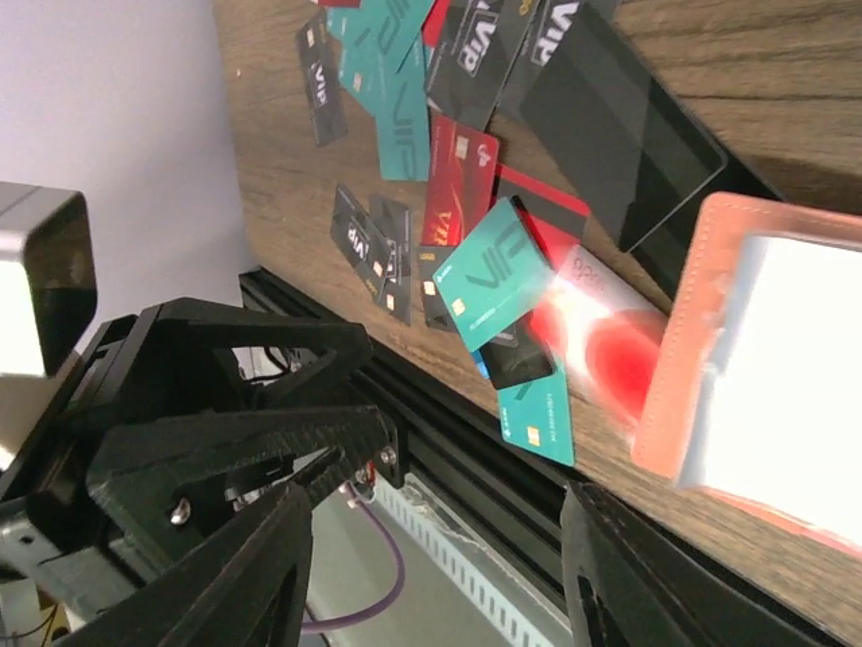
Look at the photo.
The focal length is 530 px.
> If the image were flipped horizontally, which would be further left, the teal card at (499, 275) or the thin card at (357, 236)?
The teal card
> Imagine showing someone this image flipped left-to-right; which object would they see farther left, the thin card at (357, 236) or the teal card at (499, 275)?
The teal card
